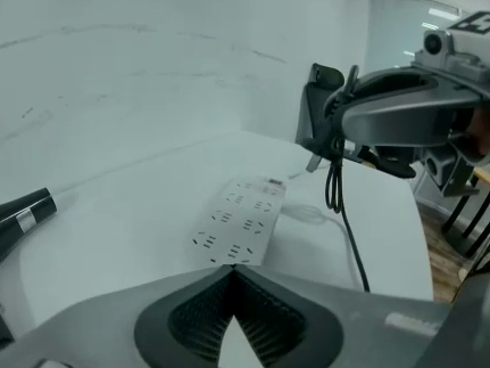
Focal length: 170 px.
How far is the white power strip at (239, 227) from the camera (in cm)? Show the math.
True size ≈ 9.3 cm
Endpoints: (200, 214), (270, 237)
Apparent size = √((270 - 200)² + (237 - 214)²) = 74 px
Depth = focal length × true size / apparent size = 170 × 9.3 / 74 = 21.4 cm
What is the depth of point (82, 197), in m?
0.26
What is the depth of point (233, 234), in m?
0.19
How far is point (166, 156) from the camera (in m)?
0.42
